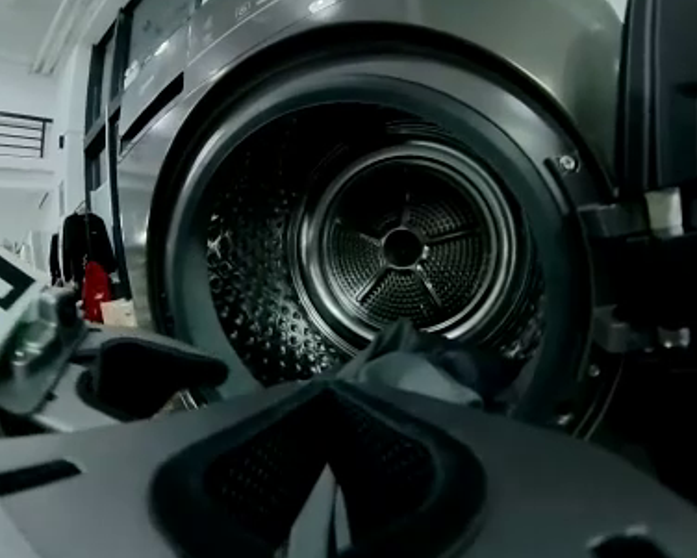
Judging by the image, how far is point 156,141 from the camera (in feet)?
0.852

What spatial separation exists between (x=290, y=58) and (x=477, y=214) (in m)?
0.527

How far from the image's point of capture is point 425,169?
0.609 m

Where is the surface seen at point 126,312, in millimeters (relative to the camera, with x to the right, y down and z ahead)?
(-866, 156, 916)

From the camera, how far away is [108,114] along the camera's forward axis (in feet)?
7.392

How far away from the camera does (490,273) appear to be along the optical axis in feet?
1.970

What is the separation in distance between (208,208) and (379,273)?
47.7 cm

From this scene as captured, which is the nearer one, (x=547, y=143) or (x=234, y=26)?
(x=547, y=143)

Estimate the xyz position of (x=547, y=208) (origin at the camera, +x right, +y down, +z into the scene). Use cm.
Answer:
(13.3, -4.3, 16.1)

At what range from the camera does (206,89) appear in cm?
21.6

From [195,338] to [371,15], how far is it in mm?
382

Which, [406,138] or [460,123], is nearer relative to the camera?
[460,123]

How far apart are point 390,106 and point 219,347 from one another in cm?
35.0

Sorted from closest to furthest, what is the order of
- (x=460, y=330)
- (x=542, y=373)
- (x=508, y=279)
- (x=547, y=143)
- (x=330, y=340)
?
1. (x=547, y=143)
2. (x=542, y=373)
3. (x=508, y=279)
4. (x=460, y=330)
5. (x=330, y=340)

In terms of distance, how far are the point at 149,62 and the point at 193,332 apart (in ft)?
1.260

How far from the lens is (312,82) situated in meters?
0.200

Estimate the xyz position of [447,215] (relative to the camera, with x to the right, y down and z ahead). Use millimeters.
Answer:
(232, -142, 620)

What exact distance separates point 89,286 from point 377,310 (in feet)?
9.533

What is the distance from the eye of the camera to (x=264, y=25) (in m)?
0.182

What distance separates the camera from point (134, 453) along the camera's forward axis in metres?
0.046

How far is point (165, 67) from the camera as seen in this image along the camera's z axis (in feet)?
0.795

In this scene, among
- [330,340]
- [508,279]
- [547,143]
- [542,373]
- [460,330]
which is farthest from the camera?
[330,340]

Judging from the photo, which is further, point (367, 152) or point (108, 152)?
point (108, 152)
